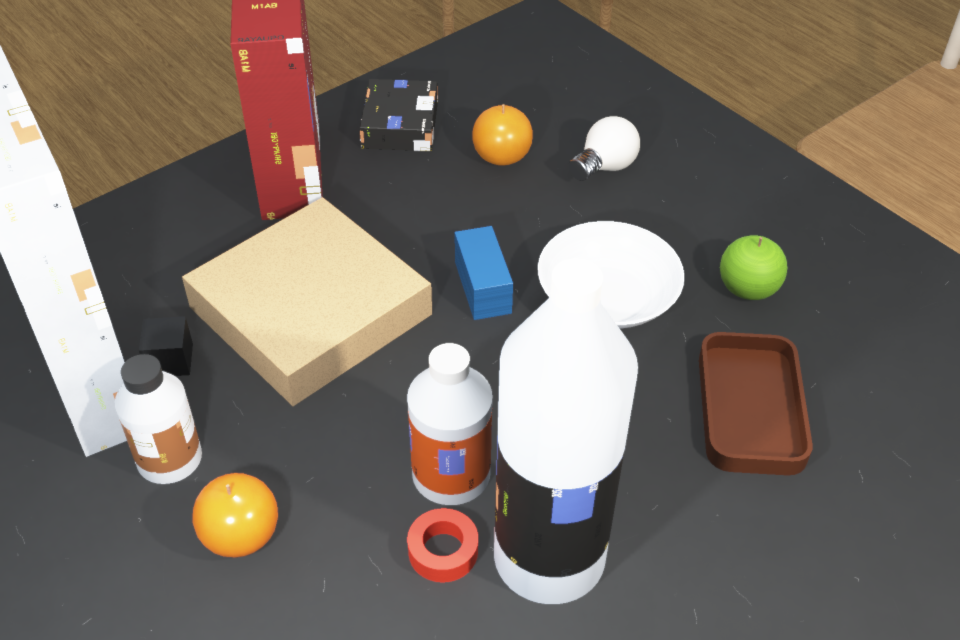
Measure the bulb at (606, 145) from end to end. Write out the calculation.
Physical span: about 6.6 cm
Edges: (578, 154), (638, 136)
Apparent span = sqrt((638 - 578)^2 + (154 - 136)^2) = 63 px
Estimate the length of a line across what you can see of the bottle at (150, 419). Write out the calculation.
Physical span: about 5.3 cm
Edges: (123, 429), (189, 407)
Apparent span = sqrt((189 - 123)^2 + (429 - 407)^2) = 70 px
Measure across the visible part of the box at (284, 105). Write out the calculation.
Physical span: about 6.6 cm
Edges: (243, 111), (315, 102)
Apparent span = sqrt((315 - 243)^2 + (111 - 102)^2) = 73 px
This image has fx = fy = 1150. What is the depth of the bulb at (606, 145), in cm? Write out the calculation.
Distance = focal length * physical span / apparent span = 1150 * 6.6 / 63 = 120.5 cm
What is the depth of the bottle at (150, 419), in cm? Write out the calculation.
Distance = focal length * physical span / apparent span = 1150 * 5.3 / 70 = 87.1 cm
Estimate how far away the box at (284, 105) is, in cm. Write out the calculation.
Distance = focal length * physical span / apparent span = 1150 * 6.6 / 73 = 104.0 cm
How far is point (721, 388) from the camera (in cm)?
101.8
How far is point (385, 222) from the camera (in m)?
1.164
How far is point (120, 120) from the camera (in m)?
2.659
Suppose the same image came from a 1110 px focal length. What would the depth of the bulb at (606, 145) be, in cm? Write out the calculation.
Distance = focal length * physical span / apparent span = 1110 * 6.6 / 63 = 116.3 cm
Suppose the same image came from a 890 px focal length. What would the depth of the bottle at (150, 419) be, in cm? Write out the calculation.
Distance = focal length * physical span / apparent span = 890 * 5.3 / 70 = 67.4 cm
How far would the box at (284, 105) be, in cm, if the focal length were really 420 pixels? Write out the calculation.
Distance = focal length * physical span / apparent span = 420 * 6.6 / 73 = 38.0 cm
